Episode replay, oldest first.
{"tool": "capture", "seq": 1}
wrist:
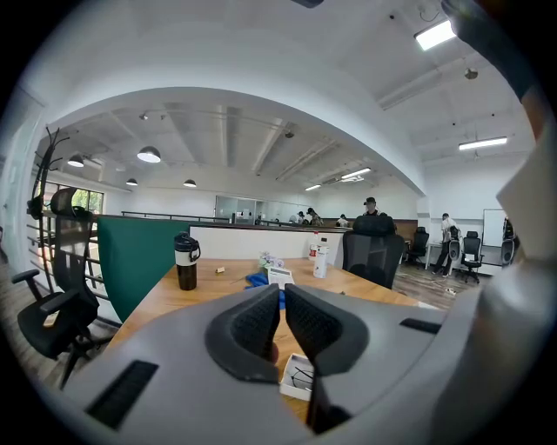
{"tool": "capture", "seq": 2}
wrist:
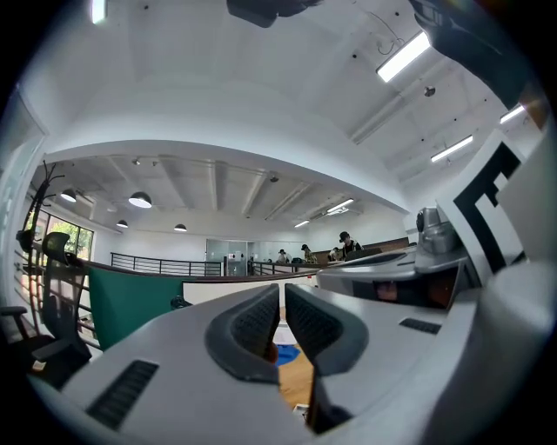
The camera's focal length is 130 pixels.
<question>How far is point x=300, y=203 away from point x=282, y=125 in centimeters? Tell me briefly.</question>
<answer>Best guess: 379 centimeters.</answer>
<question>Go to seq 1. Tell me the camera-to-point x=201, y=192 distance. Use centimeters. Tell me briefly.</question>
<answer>Its depth is about 503 centimeters.</answer>
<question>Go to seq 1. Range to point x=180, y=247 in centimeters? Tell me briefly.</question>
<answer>Somewhere near 38 centimeters.</answer>
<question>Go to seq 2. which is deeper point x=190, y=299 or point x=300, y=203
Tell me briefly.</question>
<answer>It's point x=300, y=203.</answer>
